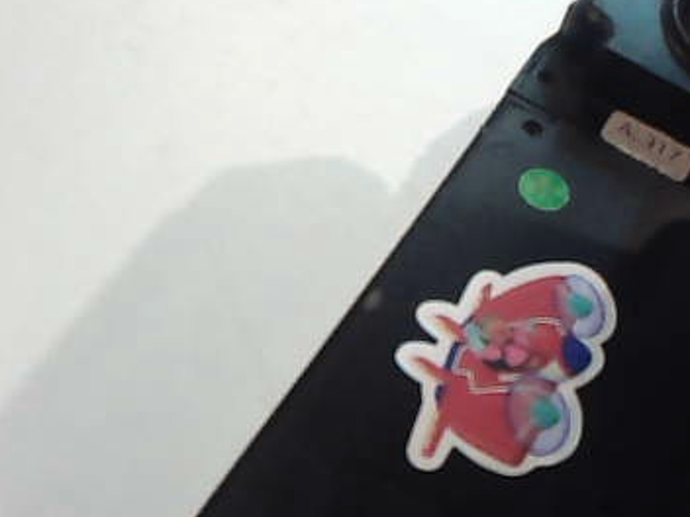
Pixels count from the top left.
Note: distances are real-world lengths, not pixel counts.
Operator: Checking: how far is pixel column 471, row 482 from pixel column 132, row 42? Round it.
Robot: 12 cm.
Operator: what depth is pixel column 622, row 136 at
Round it.
Robot: 18 cm.
Operator: Quick one: how much further out is pixel column 77, row 24 than pixel column 73, row 263? Round it.
Robot: 3 cm.
Operator: If I'm looking through this camera, how far away is pixel column 142, row 85? Round it.
Robot: 20 cm.
Operator: Pixel column 471, row 482 and pixel column 132, row 42: how much farther off is the second one? Round it.
Robot: 6 cm.
Operator: What depth does the camera see pixel column 557, row 237 at? Round it.
Robot: 17 cm.
